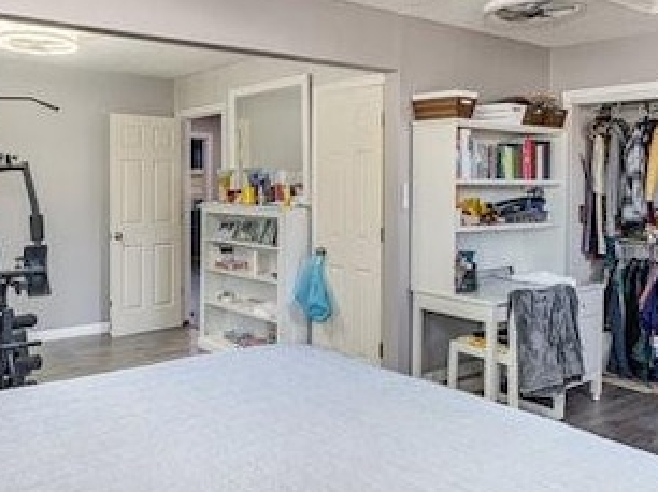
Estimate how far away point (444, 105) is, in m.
3.828
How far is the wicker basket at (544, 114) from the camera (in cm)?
430.5
